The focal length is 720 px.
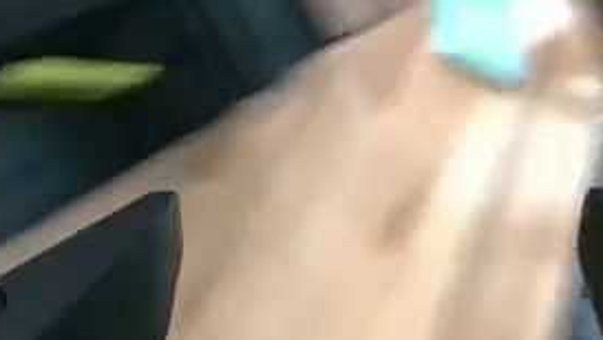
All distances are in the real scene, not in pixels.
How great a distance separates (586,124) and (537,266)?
5.94 inches

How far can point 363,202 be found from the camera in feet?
1.166

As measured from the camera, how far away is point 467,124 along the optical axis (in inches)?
16.98

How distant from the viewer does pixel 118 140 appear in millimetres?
269

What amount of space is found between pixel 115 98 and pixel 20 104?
1.38 inches

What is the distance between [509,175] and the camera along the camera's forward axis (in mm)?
449

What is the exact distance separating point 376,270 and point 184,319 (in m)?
0.110

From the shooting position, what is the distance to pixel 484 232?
0.418 metres

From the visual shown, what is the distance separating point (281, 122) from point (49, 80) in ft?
0.372

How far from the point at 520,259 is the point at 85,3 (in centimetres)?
29.6

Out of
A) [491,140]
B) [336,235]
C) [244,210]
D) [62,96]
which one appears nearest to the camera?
[62,96]

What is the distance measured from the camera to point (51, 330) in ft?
0.219

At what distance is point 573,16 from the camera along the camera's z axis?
0.569 metres

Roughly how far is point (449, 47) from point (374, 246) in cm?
14.9

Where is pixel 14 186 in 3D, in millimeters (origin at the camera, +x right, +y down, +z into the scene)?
(-95, 5, 241)

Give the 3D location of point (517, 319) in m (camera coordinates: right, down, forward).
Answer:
(0.126, 0.086, 0.420)

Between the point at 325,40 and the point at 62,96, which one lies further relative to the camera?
the point at 325,40

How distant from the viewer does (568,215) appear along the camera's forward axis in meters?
0.489

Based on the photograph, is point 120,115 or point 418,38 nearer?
point 120,115

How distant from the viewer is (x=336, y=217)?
34.0 centimetres

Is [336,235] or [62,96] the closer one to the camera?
[62,96]

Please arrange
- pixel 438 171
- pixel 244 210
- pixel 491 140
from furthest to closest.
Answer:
pixel 491 140, pixel 438 171, pixel 244 210

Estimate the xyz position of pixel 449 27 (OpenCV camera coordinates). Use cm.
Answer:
(9.3, -8.9, 43.9)
